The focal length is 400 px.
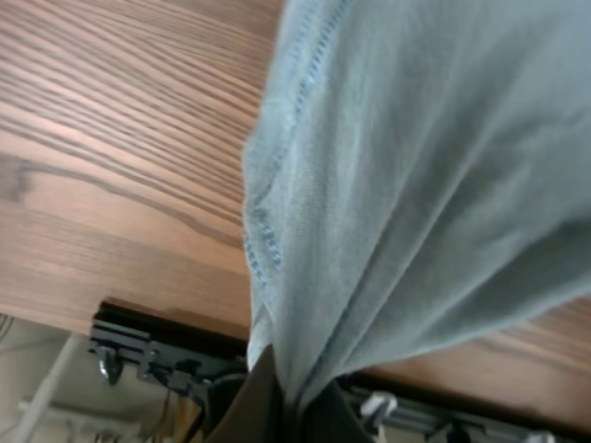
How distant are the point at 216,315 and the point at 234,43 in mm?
232

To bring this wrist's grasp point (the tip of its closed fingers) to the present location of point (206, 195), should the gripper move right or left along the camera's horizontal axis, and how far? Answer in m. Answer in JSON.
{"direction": "left", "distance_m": 0.061}

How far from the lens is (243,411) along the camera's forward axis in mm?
63

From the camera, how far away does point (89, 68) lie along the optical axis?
228 millimetres

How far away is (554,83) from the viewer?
0.222 metres

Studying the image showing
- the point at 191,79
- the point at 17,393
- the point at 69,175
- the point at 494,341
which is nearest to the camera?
the point at 191,79

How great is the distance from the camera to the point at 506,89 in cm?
22.1

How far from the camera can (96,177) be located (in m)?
0.273

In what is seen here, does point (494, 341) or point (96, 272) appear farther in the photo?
point (494, 341)

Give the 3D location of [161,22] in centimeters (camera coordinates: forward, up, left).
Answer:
(21.3, 10.7, 7.2)

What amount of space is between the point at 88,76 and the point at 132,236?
121mm

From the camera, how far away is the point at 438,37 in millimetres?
201

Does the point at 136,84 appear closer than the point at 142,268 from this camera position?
Yes

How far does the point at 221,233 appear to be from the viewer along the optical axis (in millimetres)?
299

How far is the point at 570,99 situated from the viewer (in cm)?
22.8

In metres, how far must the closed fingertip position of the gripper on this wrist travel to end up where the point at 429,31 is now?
0.180

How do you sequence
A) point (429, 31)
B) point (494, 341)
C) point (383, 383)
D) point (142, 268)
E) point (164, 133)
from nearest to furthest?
1. point (429, 31)
2. point (164, 133)
3. point (142, 268)
4. point (494, 341)
5. point (383, 383)

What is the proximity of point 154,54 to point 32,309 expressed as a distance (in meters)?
0.275

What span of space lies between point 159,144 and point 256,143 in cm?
6.6

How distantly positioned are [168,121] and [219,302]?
166 mm

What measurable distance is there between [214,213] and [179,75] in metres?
0.098

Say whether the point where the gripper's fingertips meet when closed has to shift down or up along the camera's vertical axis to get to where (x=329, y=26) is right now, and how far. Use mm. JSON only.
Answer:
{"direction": "up", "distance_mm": 132}

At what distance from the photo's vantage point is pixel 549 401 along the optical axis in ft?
1.401

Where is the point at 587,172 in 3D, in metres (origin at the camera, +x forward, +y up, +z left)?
(0.254, 0.031, -0.187)

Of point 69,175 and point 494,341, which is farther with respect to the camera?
point 494,341

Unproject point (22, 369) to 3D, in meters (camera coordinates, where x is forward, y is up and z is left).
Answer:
(1.320, -0.497, 0.914)

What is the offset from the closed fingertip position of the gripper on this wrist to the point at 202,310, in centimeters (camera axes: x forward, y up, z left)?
(25.9, -4.5, 8.1)
